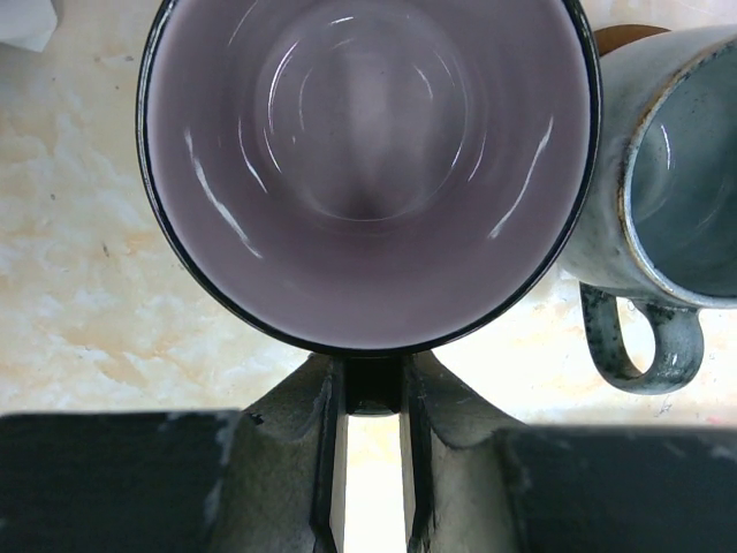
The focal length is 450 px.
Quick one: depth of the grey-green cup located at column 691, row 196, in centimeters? 19
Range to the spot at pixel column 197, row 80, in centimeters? 9
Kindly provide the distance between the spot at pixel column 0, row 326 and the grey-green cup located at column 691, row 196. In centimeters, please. 34
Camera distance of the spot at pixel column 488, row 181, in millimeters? 114
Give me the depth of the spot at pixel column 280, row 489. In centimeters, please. 5
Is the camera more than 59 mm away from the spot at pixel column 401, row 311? Yes
